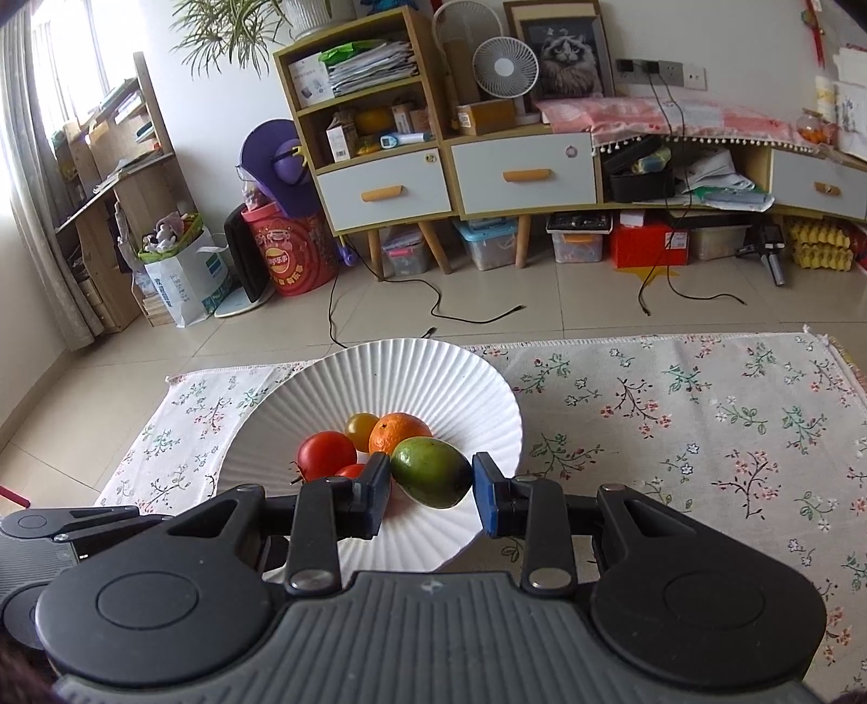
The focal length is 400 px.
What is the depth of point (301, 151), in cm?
101.7
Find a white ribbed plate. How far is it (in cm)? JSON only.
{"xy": [432, 379], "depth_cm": 29.1}
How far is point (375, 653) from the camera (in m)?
0.040
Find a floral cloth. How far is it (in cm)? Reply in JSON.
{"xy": [745, 434], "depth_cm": 21.5}
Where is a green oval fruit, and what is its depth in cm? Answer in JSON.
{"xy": [428, 468], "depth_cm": 13.6}
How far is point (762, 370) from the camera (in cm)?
24.9
